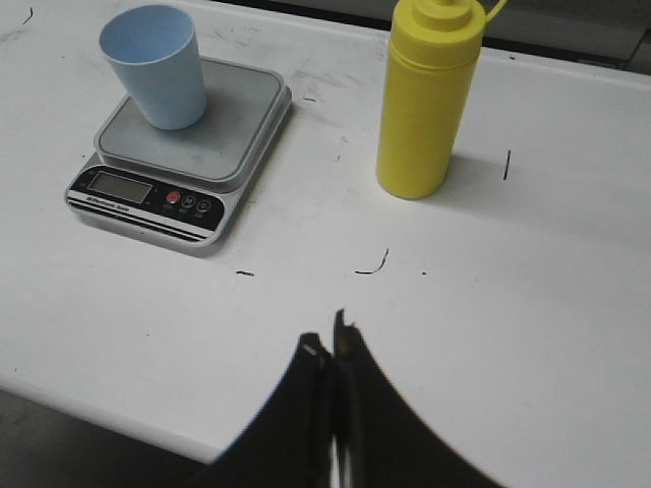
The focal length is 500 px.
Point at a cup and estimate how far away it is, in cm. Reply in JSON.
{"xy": [150, 48], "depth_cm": 43.3}
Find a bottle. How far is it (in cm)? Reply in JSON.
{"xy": [434, 41], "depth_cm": 31.6}
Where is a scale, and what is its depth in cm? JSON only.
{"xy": [155, 185], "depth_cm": 44.3}
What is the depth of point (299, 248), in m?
0.429
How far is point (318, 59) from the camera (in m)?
0.566
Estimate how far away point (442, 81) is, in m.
0.337
